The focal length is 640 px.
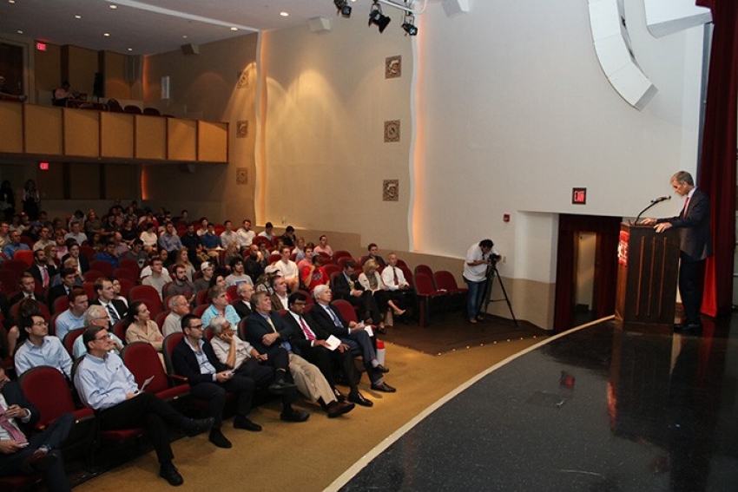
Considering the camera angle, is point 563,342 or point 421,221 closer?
point 563,342

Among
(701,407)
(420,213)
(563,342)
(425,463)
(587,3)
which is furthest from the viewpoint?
(420,213)

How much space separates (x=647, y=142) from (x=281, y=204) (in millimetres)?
7213

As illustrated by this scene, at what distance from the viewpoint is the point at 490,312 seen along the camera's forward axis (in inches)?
368

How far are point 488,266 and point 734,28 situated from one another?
4.13 m

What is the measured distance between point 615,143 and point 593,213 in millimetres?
898

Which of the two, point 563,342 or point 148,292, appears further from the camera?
point 148,292

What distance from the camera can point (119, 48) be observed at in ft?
49.7

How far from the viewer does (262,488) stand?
411cm

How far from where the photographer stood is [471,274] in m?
8.89

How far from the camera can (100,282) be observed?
18.7 ft

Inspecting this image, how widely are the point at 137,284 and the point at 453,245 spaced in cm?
464

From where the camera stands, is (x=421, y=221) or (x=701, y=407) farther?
(x=421, y=221)

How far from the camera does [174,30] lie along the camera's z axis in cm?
1311

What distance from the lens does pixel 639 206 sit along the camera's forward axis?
7.60 meters

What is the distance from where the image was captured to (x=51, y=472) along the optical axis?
11.6 feet

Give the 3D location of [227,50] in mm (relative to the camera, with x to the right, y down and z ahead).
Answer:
(-3040, -4183, 13695)

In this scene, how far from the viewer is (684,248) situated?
5055 mm

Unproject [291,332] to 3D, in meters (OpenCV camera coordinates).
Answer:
(-0.69, 0.77, 5.65)

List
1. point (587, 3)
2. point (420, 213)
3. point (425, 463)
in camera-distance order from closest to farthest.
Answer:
point (425, 463) → point (587, 3) → point (420, 213)

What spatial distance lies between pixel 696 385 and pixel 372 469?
2.20 metres

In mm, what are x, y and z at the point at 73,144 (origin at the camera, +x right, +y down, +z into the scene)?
(-5604, -1926, 12125)

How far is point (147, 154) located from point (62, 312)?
27.9ft
